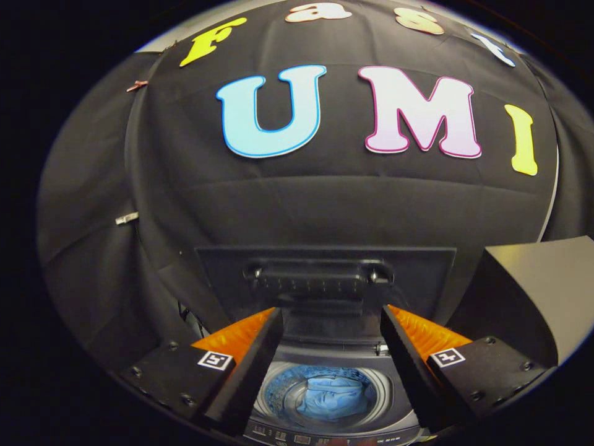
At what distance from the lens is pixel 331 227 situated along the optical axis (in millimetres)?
565

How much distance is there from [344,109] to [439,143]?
281mm

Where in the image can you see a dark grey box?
(541, 291)

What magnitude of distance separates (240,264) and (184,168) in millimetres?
538

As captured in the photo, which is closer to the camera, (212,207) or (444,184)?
(444,184)

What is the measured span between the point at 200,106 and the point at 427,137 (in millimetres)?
714

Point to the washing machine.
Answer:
(327, 427)

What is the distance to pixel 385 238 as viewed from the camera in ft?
1.777

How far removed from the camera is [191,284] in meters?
0.788

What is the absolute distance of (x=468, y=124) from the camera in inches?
14.20

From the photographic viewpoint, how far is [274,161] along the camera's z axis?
0.535 m

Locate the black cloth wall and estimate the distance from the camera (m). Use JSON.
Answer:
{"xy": [327, 204], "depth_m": 0.546}

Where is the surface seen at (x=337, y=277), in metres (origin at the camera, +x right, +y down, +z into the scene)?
(0.042, 0.066, 0.206)

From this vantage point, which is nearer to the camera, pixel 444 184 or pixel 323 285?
pixel 323 285

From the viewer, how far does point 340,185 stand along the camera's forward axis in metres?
0.521

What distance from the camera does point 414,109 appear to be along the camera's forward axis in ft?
1.311

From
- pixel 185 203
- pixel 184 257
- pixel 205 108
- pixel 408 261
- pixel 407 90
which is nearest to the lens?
pixel 408 261

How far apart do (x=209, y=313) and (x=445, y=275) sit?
3.303 ft

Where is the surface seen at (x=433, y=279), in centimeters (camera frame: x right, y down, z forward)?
(16.2, 7.8, 19.6)

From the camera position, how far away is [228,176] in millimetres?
575
